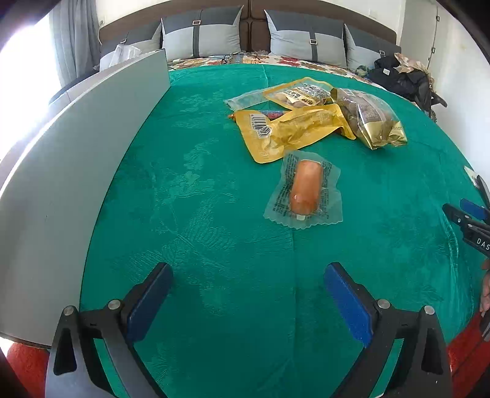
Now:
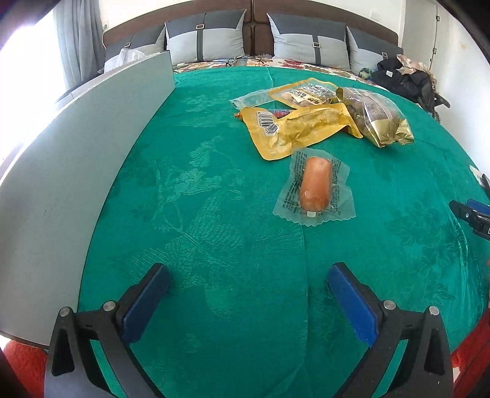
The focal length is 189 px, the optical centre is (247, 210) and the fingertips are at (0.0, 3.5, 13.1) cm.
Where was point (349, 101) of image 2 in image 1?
[343, 102]
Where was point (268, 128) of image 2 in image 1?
[261, 130]
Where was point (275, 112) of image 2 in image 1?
[269, 114]
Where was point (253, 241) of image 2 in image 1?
[244, 243]
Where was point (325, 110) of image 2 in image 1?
[318, 111]
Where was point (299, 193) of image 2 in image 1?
[289, 196]
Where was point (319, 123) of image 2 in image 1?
[312, 125]
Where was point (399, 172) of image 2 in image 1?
[390, 174]
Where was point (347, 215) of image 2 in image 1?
[335, 219]
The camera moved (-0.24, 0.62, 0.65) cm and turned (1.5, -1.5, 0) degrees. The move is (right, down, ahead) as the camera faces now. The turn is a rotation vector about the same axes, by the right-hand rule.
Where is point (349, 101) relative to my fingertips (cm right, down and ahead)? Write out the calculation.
In image 1: (343, 102)
Lens distortion: too large to triangulate
Estimated depth ≈ 20.6 cm
Right of the camera ≈ 14.5 cm
Down from the camera ≈ -15.5 cm
From the fingertips = (right, down, depth) - fingertips = (14.5, -15.5, 20.6) - (0.0, 3.5, 13.1) = (14.5, -19.0, 7.5) cm
Between the fingers? no
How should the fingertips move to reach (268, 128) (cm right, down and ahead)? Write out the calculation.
In image 1: (261, 130)
Lens distortion: small
Without the rotation = (261, 130) rotated by (-1.5, 1.5, 0) degrees = (266, 136)
Disparity in y = 136 - 128 = 8 px, too small to triangulate
Estimated depth ≈ 17.7 cm
Right of the camera ≈ 2.1 cm
Down from the camera ≈ -8.3 cm
From the fingertips = (right, down, depth) - fingertips = (2.1, -8.3, 17.7) - (0.0, 3.5, 13.1) = (2.1, -11.8, 4.6) cm
Between the fingers? no
